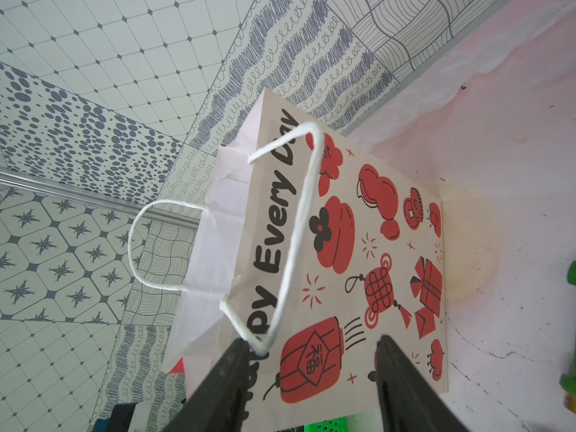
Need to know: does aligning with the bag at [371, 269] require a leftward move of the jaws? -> No.
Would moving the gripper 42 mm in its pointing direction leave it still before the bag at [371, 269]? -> Yes.
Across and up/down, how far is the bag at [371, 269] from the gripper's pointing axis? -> 52 mm to the right, then 46 mm down.
